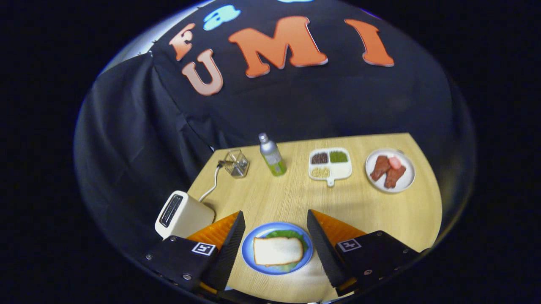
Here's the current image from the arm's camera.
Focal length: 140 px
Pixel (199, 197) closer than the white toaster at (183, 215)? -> No
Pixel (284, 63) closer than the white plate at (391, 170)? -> No
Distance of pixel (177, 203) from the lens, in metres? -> Pixel (177, 203) sits about 0.366 metres away.
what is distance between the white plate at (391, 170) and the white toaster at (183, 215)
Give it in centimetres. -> The distance is about 70.1 centimetres.
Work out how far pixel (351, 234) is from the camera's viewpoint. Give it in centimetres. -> About 8.0 centimetres from the camera.
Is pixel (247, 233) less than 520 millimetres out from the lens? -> Yes
